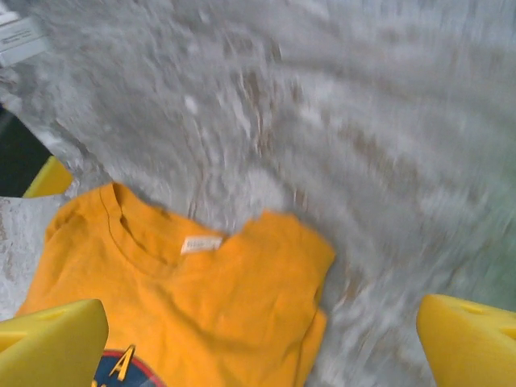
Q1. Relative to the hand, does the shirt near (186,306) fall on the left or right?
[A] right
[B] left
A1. B

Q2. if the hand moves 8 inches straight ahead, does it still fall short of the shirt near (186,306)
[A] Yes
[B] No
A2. B

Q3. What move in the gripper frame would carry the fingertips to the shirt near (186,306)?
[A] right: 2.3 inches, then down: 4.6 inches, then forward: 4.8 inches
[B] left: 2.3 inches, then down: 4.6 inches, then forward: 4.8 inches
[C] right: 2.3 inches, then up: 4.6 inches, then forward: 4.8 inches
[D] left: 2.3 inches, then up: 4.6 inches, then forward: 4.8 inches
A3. B

